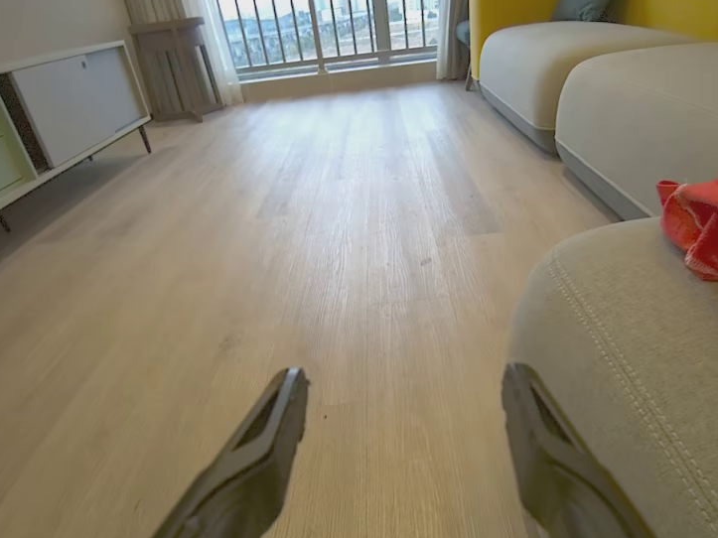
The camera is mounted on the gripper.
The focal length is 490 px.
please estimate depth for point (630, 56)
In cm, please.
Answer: 129.0
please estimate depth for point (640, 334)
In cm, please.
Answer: 31.3
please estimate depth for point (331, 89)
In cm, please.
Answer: 358.8
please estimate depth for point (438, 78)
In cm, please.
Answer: 352.5
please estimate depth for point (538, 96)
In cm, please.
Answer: 165.3
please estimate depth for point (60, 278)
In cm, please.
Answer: 142.0
